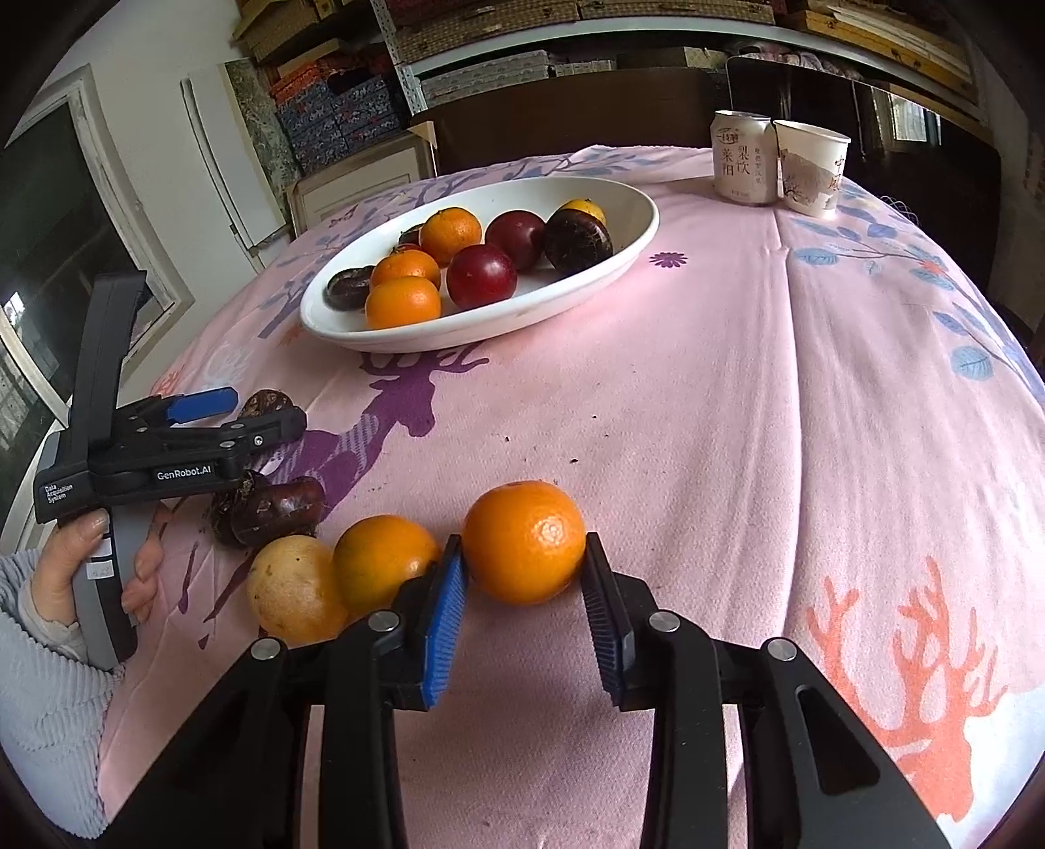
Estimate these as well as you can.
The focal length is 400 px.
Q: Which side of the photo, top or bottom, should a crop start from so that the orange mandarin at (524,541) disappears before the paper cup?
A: bottom
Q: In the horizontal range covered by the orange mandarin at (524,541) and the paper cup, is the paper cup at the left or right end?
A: right
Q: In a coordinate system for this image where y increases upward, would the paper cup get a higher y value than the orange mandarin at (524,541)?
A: yes
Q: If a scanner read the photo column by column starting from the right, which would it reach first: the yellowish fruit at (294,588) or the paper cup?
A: the paper cup
